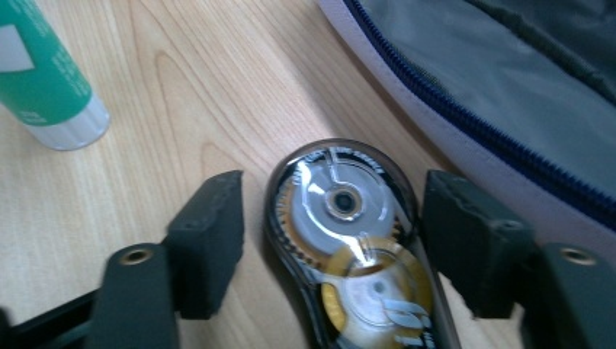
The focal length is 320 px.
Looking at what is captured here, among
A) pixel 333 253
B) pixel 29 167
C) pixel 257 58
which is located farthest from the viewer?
pixel 257 58

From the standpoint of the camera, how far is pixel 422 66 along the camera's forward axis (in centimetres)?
13.5

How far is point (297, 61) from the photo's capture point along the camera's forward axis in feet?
0.498

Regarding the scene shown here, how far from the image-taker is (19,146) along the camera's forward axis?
0.384 feet

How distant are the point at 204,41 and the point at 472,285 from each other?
0.497ft

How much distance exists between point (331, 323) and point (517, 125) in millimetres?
111

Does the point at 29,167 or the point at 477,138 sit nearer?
the point at 477,138

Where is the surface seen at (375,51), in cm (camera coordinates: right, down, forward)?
(2.2, -4.0, 10.4)

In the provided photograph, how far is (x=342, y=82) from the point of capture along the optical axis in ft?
0.482

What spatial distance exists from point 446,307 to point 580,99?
0.393 ft

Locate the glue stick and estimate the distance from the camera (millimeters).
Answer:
(44, 71), 93 millimeters

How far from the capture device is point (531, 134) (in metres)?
0.129

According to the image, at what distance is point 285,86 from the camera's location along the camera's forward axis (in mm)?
143

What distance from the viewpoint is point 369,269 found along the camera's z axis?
0.281ft

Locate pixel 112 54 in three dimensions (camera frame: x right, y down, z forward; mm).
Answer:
(-90, -56, 146)

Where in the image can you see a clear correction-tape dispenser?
(349,240)

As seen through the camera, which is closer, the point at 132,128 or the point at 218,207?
the point at 218,207

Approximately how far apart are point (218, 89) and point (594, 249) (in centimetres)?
13.7

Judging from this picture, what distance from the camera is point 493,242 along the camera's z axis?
0.207 ft
